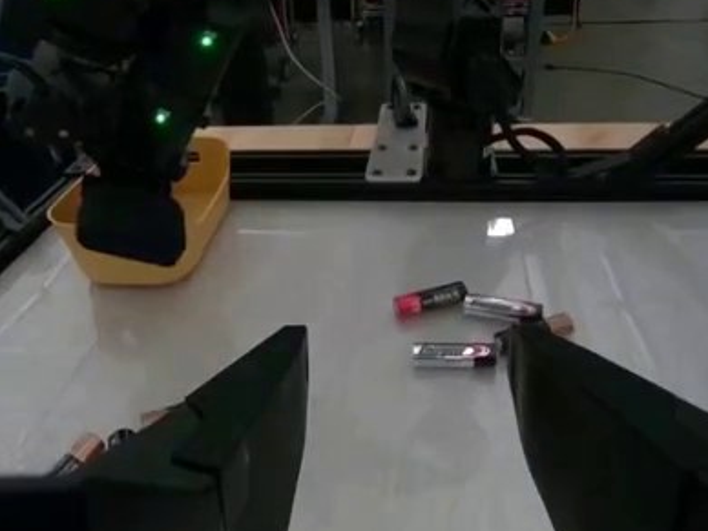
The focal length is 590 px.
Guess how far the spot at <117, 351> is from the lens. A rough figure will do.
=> 383 millimetres
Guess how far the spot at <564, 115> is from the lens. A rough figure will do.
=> 2696 millimetres
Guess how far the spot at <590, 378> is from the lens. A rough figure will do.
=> 81 millimetres
